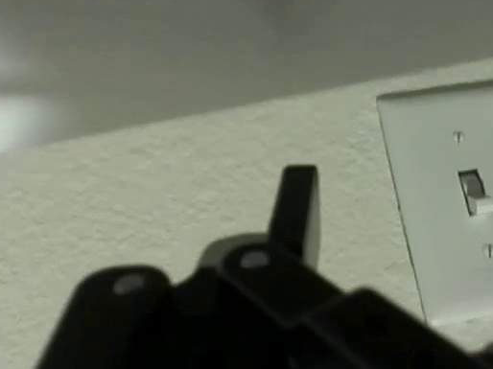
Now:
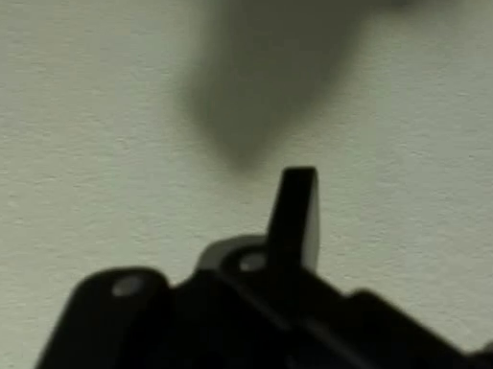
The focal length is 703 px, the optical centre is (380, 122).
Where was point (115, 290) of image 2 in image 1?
on the gripper
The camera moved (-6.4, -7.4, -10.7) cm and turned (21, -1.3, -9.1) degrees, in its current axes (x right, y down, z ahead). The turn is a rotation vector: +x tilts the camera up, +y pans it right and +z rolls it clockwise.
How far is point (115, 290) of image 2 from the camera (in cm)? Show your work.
Match in image 1: it moves with the camera, so can't triangulate
Estimated depth ≈ 10.5 cm
